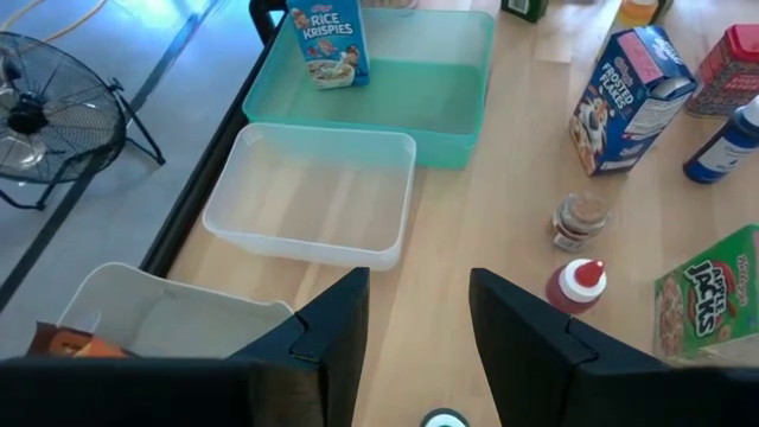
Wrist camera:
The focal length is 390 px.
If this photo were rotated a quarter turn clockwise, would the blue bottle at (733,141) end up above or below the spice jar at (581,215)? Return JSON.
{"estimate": "below"}
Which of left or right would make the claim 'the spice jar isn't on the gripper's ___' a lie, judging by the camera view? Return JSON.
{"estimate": "right"}
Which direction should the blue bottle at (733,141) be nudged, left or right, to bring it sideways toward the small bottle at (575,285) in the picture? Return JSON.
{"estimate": "left"}
